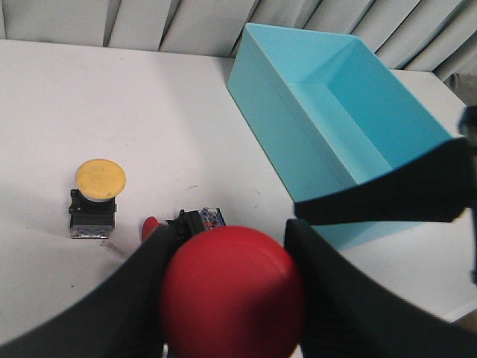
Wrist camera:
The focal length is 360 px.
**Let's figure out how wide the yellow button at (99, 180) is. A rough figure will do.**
For the yellow button at (99, 180), the width is 4 cm.

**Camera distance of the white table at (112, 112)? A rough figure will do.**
The white table is at a depth of 43 cm.

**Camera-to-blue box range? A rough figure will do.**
The estimated depth of the blue box from the camera is 58 cm.

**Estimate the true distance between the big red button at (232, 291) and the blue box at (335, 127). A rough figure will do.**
The actual distance between the big red button at (232, 291) and the blue box is close to 52 cm.

